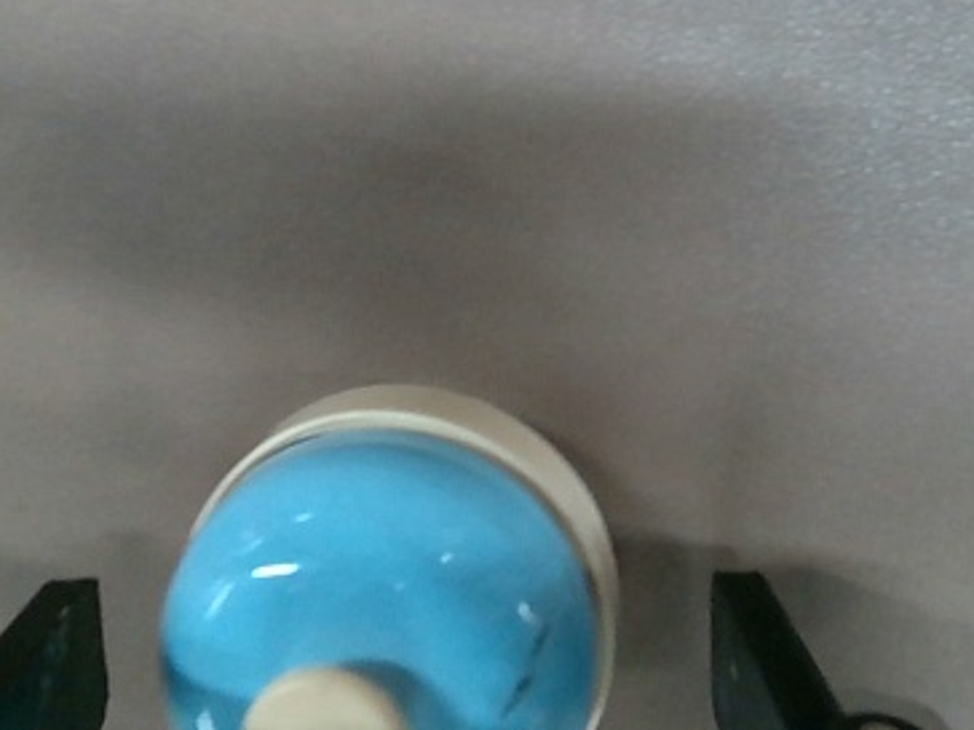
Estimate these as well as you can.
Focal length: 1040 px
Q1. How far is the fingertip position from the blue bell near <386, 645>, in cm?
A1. ~4.4 centimeters

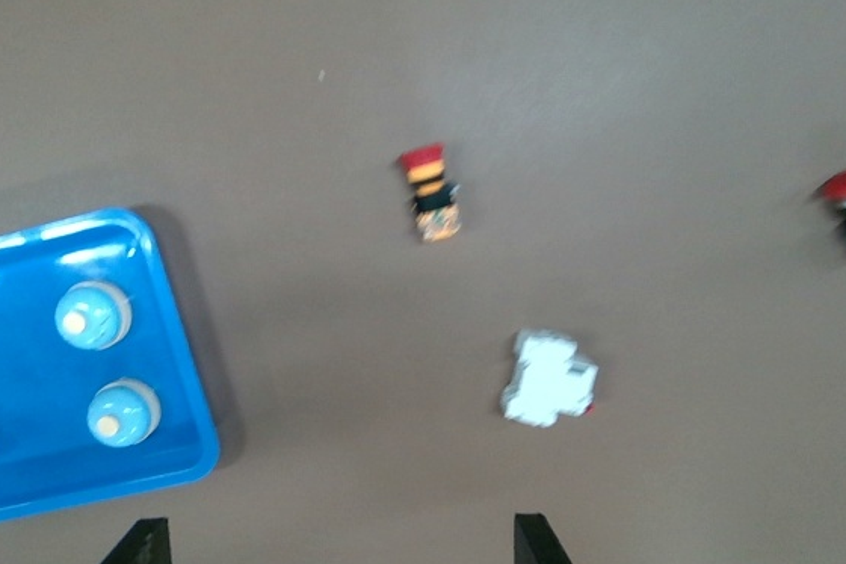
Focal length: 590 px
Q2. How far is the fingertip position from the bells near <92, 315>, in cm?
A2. ~43.6 centimeters

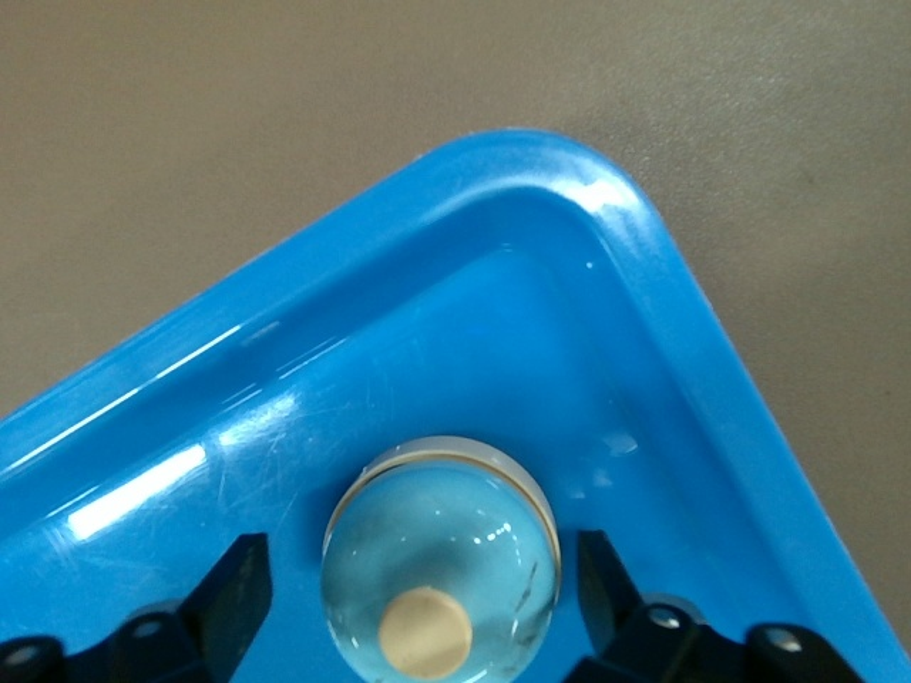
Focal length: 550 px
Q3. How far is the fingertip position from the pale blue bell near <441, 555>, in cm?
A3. ~4.5 centimeters

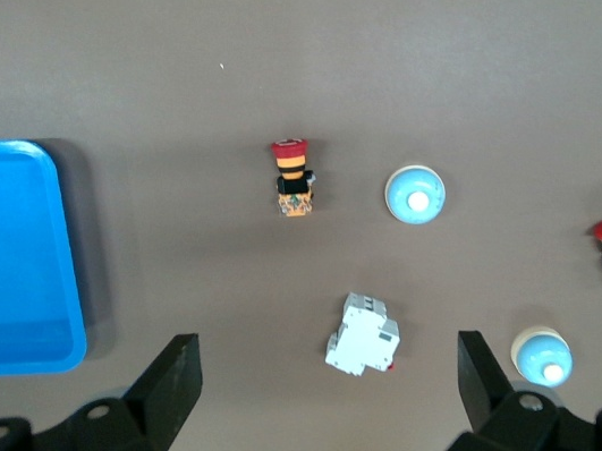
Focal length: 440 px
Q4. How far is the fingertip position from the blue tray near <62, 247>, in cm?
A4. ~42.6 centimeters

